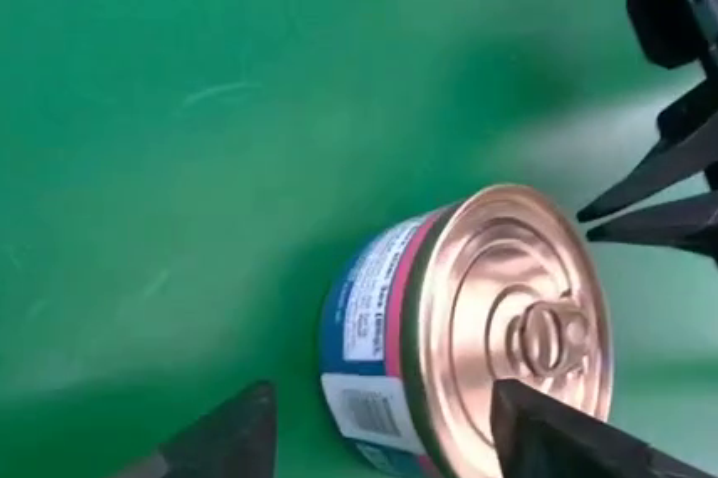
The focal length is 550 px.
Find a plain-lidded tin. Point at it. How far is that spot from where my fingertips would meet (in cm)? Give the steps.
Where the fingertips would meet: at (387, 402), depth ≈ 11.0 cm
Plain-lidded tin: at (463, 304), depth ≈ 12.5 cm
Ahead = object depth - fingertip depth = 12.5 - 11.0 = 1.5 cm
Right of the fingertips ≈ 1.9 cm
Down from the fingertips ≈ -2.0 cm
Straight-line distance = √(ahead² + right² + down²) = √(1.5² + 1.9² + (-2.0)²) = 3.1 cm
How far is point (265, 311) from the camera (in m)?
0.14
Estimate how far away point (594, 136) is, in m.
0.26
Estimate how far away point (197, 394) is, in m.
0.13
